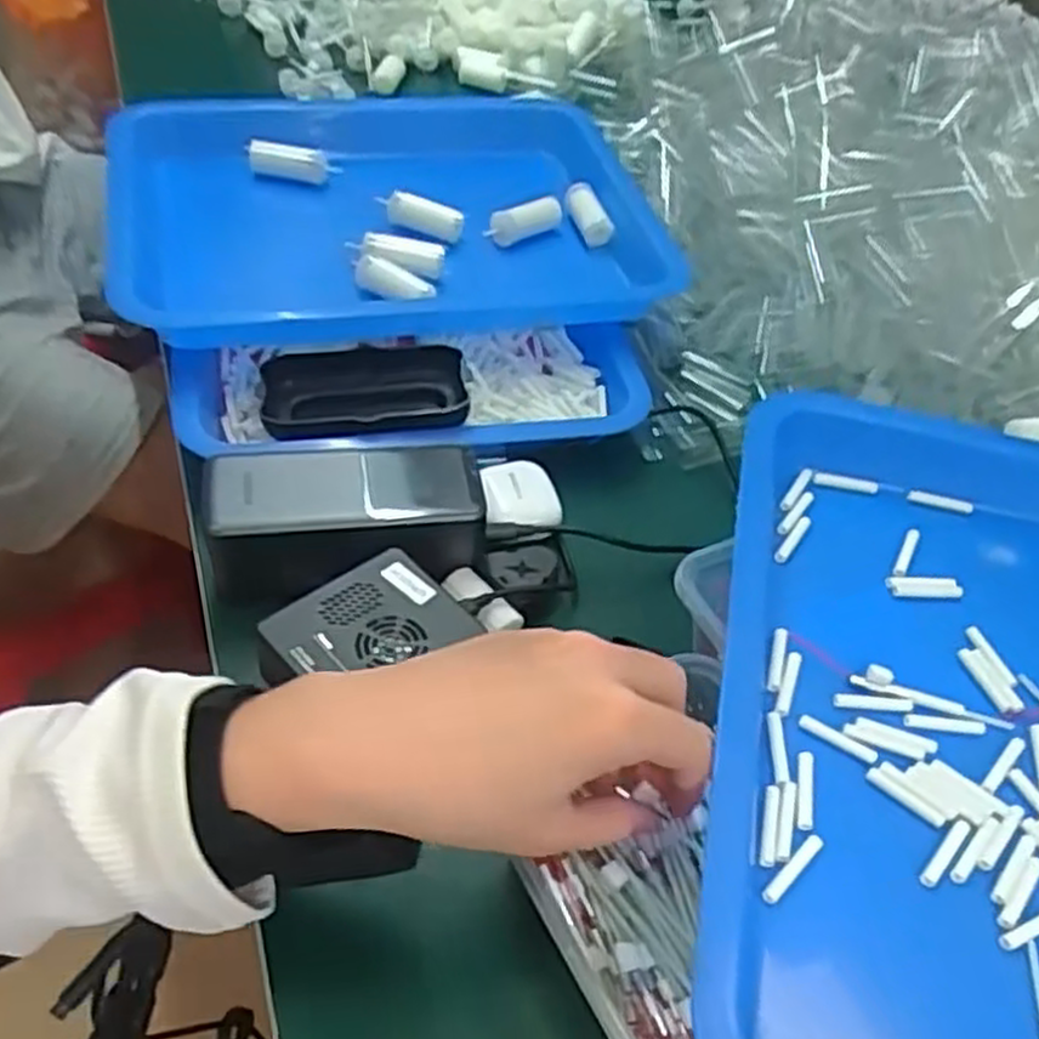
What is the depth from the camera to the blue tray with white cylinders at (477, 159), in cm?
59.1
